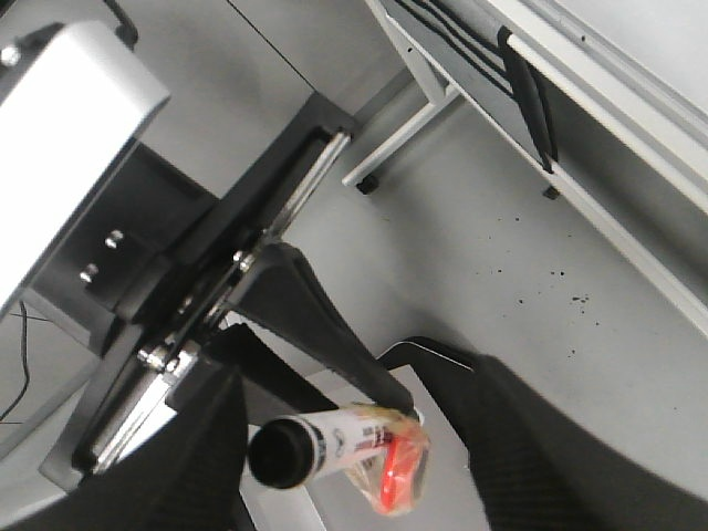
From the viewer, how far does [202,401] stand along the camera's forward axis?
9.5cm

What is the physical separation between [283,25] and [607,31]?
0.82 m

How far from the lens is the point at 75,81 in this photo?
4.59 inches

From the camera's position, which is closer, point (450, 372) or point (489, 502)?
point (489, 502)

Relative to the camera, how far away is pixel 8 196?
0.392 feet

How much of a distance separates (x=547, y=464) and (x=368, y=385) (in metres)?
0.10

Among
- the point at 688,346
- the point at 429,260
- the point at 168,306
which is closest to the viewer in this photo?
the point at 168,306

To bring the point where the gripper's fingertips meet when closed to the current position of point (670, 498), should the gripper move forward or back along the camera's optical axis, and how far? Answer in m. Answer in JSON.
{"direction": "back", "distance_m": 0.052}

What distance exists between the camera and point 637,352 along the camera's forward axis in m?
0.98

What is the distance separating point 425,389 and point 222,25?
732mm

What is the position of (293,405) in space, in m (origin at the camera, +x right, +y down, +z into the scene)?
(-0.021, 0.049, 0.177)

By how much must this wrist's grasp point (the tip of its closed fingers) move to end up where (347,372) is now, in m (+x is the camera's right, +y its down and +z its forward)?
(-0.004, 0.006, 0.058)

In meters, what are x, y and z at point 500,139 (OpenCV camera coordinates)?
(0.318, -0.255, 1.217)

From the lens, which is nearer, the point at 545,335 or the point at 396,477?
the point at 396,477

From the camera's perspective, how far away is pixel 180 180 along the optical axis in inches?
6.99

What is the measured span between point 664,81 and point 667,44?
27 mm

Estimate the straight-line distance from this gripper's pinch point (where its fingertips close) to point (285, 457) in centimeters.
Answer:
2.1

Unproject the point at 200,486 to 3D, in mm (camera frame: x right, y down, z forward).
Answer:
(-24, 35, 83)

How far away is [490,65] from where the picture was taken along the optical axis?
1.756 feet

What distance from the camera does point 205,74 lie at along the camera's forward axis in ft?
3.27

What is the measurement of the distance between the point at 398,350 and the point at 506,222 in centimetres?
36.0

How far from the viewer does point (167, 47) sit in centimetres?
92.3

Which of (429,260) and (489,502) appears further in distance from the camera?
(429,260)

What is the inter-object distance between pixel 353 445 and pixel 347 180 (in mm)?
1214

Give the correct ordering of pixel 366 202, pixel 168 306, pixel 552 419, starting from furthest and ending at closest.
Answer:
pixel 366 202 → pixel 168 306 → pixel 552 419

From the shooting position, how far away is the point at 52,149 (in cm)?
11.9

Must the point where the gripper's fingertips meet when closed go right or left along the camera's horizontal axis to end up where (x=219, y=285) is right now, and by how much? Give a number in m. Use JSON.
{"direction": "left", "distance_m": 0.045}
